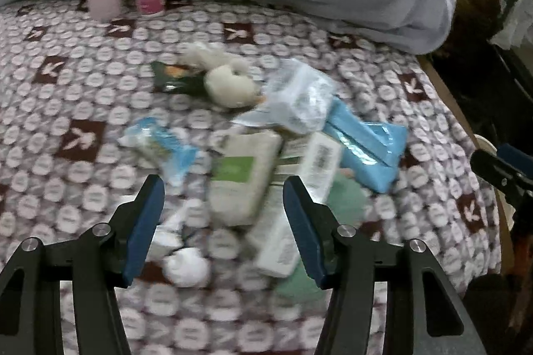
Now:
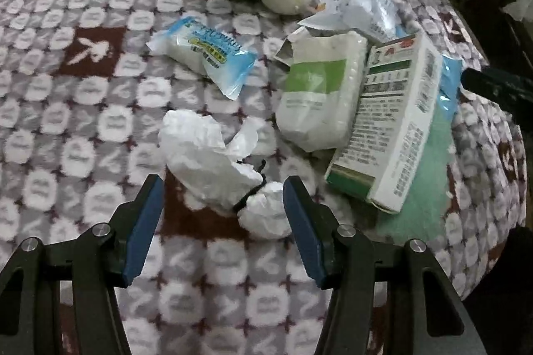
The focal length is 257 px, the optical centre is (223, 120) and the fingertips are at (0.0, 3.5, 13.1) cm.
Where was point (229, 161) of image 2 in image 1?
[165, 230]
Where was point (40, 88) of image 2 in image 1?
[43, 165]
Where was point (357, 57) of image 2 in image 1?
[264, 154]
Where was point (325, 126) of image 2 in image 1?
[237, 209]
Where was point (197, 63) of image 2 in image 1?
[153, 156]
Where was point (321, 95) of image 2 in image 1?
[237, 184]
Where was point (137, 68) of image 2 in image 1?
[113, 156]
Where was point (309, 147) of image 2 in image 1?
[230, 223]
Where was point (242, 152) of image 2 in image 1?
[175, 225]
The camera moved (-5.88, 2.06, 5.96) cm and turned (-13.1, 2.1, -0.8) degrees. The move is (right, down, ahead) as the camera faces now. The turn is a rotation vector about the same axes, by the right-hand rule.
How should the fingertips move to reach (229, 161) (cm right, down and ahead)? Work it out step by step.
Same point in image 1: (165, 230)
Lens distortion: too large to triangulate
Depth by eye: about 13.0 cm
Right of the camera = (x - centre x) * depth / focal length = (229 - 223) * 13.0 / 257 = 0.3 cm
Down from the camera = (y - centre y) * depth / focal length = (161 - 120) * 13.0 / 257 = 2.1 cm
Offset = (right, down, depth) - fingertips = (0.3, 2.1, 13.0) - (0.0, 3.5, 13.1) = (0.3, -1.4, -0.1) cm
If I closed now, would that point be between the fingertips? maybe
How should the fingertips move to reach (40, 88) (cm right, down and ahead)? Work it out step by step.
Same point in image 1: (43, 165)
Lens distortion: too large to triangulate
Depth by eye: about 16.8 cm
Right of the camera: about -14.8 cm
Down from the camera: about -2.6 cm
Offset = (right, down, depth) - fingertips = (-14.8, -2.6, 16.8) - (0.0, 3.5, 13.1) = (-14.8, -6.1, 3.7) cm
If I closed now, would that point be between the fingertips? no
